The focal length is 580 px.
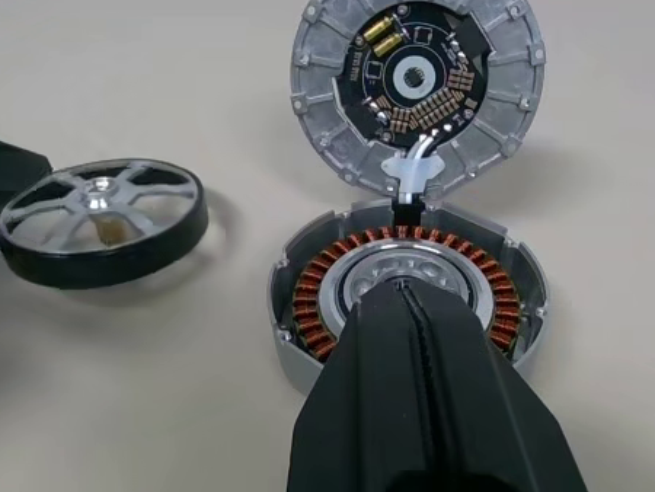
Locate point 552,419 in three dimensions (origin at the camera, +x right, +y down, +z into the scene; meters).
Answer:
(0.026, 0.020, 0.067)

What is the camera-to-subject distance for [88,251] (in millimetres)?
201

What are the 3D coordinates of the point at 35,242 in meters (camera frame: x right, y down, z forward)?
(-0.103, -0.001, 0.201)

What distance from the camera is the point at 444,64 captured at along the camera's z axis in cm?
20.6

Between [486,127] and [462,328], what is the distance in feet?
0.488

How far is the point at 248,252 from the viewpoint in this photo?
0.795 ft

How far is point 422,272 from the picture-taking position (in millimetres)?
196

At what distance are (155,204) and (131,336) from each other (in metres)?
0.057

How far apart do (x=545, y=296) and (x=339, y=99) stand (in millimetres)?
102

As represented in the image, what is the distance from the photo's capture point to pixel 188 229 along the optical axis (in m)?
0.225

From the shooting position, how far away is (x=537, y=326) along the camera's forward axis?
0.176 metres

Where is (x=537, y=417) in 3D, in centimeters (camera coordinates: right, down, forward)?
(2.4, 2.0, 6.6)

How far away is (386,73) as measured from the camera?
211 mm

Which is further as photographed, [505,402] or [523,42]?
[523,42]

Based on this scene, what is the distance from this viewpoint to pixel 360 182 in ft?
0.734

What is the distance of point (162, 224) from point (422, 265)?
102 millimetres

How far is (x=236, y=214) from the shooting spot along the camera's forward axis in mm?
261

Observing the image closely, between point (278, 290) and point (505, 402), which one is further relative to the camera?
point (278, 290)

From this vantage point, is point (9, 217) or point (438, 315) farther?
point (9, 217)

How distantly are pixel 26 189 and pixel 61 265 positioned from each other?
0.039 m
